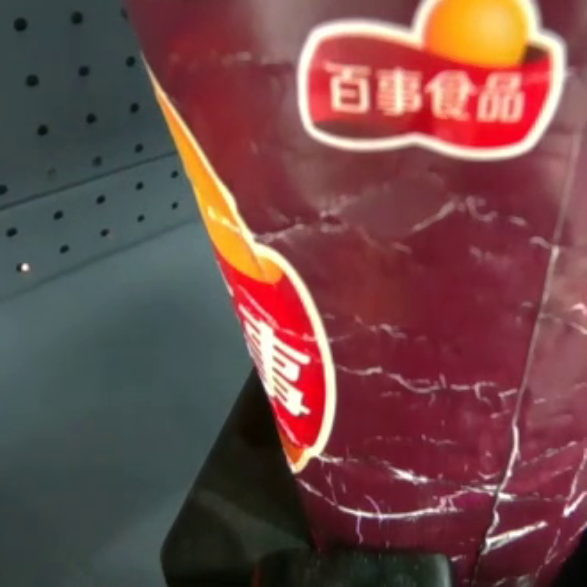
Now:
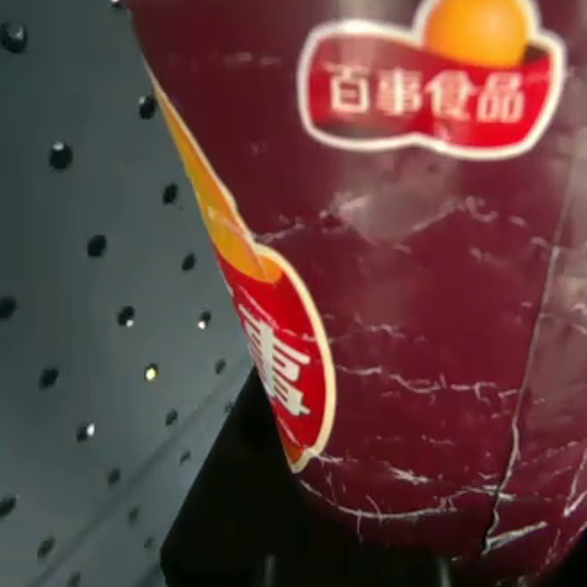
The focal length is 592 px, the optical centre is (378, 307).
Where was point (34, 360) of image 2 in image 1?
[128, 46]
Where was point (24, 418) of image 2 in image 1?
[114, 74]
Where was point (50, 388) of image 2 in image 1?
[129, 67]
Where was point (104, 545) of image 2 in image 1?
[121, 187]
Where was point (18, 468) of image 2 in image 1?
[103, 99]
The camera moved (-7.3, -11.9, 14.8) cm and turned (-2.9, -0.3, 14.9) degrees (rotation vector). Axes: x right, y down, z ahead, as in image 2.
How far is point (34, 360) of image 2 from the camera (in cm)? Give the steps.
Match in image 1: (128, 46)
Lens distortion: small
With the camera's turn undone = (128, 46) rotated by (2.9, 0.3, -14.9) degrees = (63, 85)
Parallax in y = 85 - 360 = -275 px
Pixels from centre = 85 - 307 = -222 px
Depth = (focal length · move down - pixels from centre · move ahead) / parallax = (592 · (-11.9) - (-222) · 14.8) / (-275) = (-7044.8 - (-3285.6)) / (-275) = -3759.2 / (-275) = 13.7 cm
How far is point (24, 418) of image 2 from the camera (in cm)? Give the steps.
Match in image 1: (114, 74)
Lens distortion: small
With the camera's turn undone = (114, 74) rotated by (2.9, 0.3, -14.9) degrees = (57, 117)
Parallax in y = 117 - 418 = -301 px
Pixels from centre = 117 - 307 = -190 px
Depth = (focal length · move down - pixels from centre · move ahead) / parallax = (592 · (-11.9) - (-190) · 14.8) / (-301) = (-7044.8 - (-2812)) / (-301) = -4232.8 / (-301) = 14.1 cm
